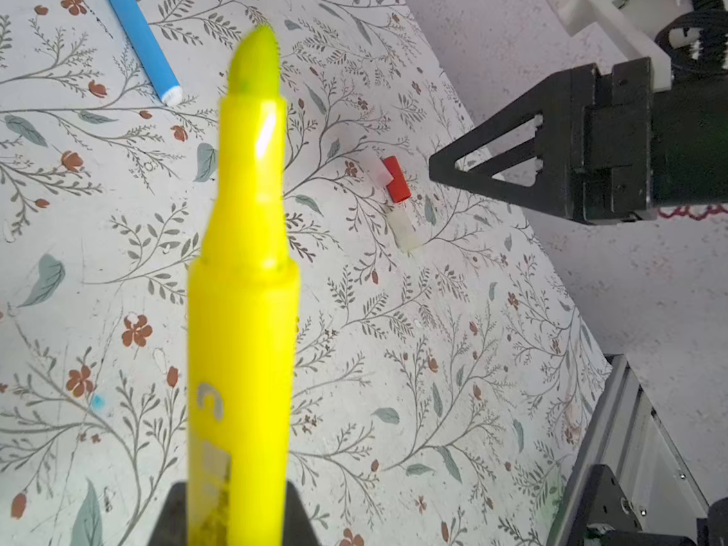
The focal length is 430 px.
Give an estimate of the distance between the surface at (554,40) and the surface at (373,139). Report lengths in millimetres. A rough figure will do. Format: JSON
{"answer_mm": 320}
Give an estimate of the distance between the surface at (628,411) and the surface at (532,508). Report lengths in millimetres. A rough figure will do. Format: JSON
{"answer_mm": 272}
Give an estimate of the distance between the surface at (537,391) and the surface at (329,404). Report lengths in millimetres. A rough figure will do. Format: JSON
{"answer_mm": 279}
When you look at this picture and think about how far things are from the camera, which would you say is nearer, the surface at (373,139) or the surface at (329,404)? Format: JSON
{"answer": "surface at (329,404)"}
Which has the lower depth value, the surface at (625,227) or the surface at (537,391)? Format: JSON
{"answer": "surface at (537,391)"}
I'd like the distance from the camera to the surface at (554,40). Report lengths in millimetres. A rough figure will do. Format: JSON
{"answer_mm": 619}
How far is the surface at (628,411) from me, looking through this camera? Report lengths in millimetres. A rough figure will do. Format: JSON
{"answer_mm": 628}
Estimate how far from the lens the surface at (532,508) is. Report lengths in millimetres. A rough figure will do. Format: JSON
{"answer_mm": 414}
